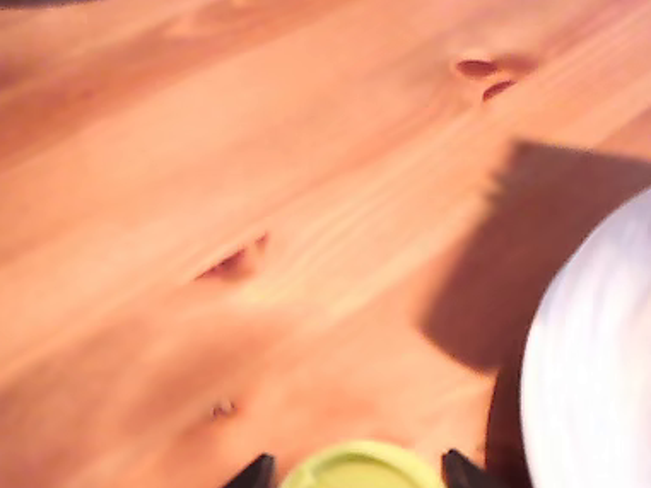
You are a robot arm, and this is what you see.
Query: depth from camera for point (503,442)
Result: 20.7cm
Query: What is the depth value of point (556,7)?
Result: 36.6cm
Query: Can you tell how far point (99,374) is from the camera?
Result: 22.8cm
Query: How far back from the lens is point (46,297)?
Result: 25.1cm
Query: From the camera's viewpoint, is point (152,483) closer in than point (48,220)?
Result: yes
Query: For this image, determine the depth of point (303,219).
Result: 27.3cm
